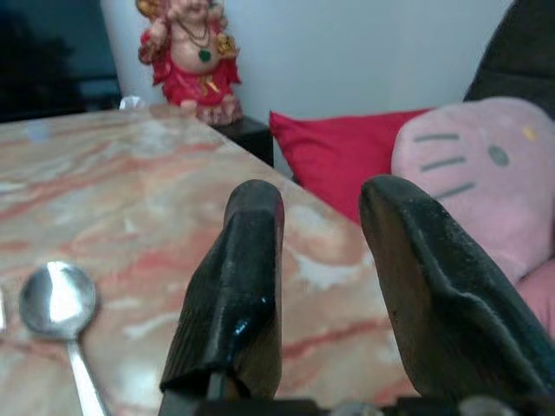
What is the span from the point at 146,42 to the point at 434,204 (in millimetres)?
1149

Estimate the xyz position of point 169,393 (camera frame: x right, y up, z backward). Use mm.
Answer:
(-20, -35, -63)

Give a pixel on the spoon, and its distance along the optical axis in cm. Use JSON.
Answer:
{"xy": [56, 298], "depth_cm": 20.3}

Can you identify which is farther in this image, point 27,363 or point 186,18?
point 186,18

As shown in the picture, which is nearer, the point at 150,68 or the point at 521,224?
the point at 521,224

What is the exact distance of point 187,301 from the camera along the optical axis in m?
0.066

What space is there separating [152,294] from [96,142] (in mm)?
410

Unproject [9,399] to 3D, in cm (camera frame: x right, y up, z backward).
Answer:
(-12.9, -9.4, -16.7)

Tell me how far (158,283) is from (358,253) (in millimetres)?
147

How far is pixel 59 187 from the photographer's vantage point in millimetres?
396

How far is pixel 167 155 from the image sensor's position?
1.560 feet

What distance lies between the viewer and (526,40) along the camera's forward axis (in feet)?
2.914

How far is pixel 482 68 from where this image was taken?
0.991 m

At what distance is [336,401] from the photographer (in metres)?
0.162

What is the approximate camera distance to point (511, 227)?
555 millimetres

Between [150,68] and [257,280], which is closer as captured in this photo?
[257,280]

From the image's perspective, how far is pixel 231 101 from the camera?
47.63 inches

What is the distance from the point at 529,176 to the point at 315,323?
1.857 feet
